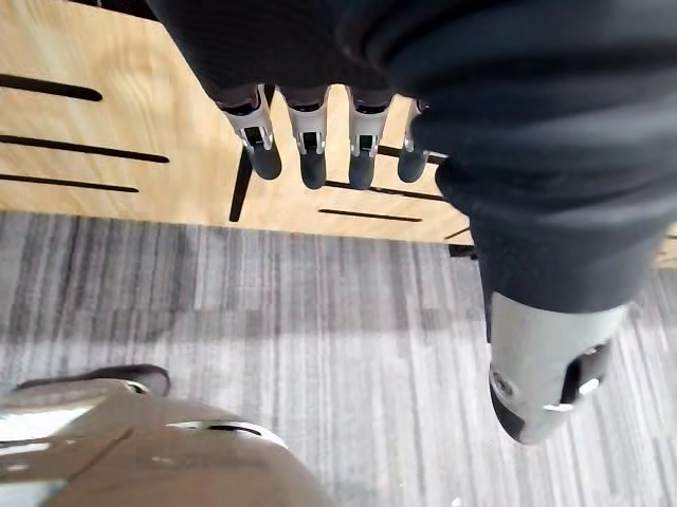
point [282, 264] depth beyond the produce stand seen at [95, 128]:
13.4 inches
extra depth of point [335, 382] over point [33, 456]:
16.8 inches
farther from camera (point [451, 361] vs point [147, 223]):
point [451, 361]
camera-to-point [504, 423] distance:
4.3 inches
the produce stand seen at [95, 128] distance from point [335, 382]:
20.5 inches
point [599, 223] camera distance:
2.2 inches
range point [147, 223] to point [282, 264]:
9.9 inches
